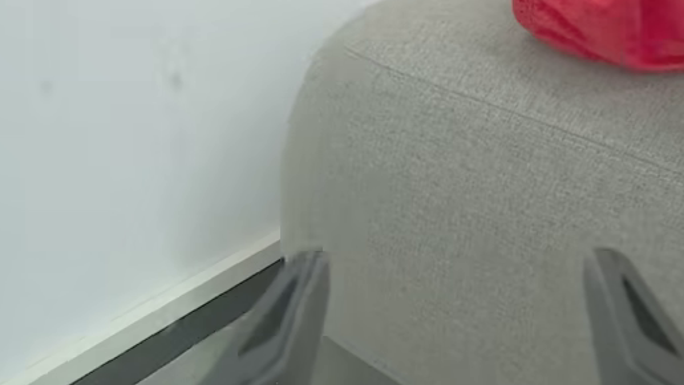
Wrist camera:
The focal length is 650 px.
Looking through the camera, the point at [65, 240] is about 506 millimeters away.
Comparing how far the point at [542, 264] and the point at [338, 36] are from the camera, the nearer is the point at [542, 264].
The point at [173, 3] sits 502 millimeters from the camera.
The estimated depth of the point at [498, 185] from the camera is 345 millimeters.
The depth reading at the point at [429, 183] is 372 millimeters.
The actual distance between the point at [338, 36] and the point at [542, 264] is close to 206 millimeters.
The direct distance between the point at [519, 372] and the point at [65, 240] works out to 343 millimeters.
